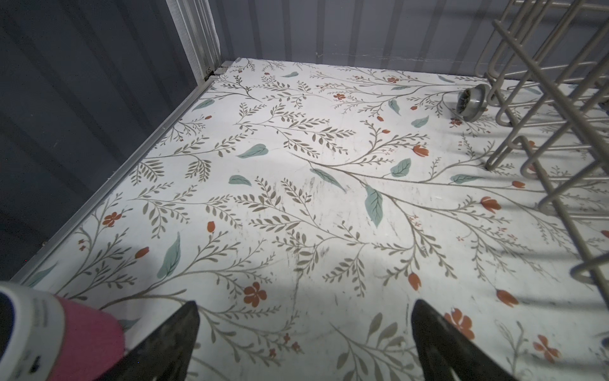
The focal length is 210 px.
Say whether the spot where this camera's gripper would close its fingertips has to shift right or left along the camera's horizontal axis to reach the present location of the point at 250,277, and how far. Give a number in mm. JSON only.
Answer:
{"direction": "left", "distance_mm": 37}

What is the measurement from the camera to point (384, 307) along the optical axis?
136 mm

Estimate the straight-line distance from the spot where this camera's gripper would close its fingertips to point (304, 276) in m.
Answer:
0.05

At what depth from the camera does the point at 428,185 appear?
19.5 centimetres

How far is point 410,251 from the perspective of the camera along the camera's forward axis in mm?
157

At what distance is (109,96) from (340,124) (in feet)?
0.93

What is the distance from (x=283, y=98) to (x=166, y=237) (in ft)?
0.69

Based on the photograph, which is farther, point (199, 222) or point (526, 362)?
point (199, 222)

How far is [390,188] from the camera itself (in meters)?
0.19

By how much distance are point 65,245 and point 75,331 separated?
0.342 feet

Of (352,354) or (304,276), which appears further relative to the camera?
(304,276)

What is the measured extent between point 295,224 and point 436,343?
11.3 centimetres

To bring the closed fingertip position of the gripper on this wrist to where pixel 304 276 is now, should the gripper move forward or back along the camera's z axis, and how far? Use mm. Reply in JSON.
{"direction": "forward", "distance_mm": 54}

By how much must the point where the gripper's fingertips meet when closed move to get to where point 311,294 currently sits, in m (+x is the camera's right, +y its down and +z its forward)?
(0.005, 0.013, 0.047)

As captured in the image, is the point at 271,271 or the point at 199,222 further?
the point at 199,222

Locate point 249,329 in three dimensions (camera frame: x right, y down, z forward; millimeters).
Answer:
(-33, 79, 130)

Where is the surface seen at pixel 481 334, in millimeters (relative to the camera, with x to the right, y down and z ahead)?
(105, 80, 126)

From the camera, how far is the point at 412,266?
15.1 centimetres

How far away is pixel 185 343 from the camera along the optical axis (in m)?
0.09

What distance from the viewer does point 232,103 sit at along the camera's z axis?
0.28 m

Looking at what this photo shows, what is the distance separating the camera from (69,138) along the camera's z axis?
0.746ft

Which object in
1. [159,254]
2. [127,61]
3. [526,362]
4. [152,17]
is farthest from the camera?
[152,17]

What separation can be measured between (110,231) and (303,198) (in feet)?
0.52

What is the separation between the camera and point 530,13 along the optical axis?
0.16 meters

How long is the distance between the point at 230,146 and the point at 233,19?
270mm

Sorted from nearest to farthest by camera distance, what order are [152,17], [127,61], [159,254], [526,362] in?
[526,362] → [159,254] → [127,61] → [152,17]

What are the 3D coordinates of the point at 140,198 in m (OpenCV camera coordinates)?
(-0.147, 0.007, 0.190)
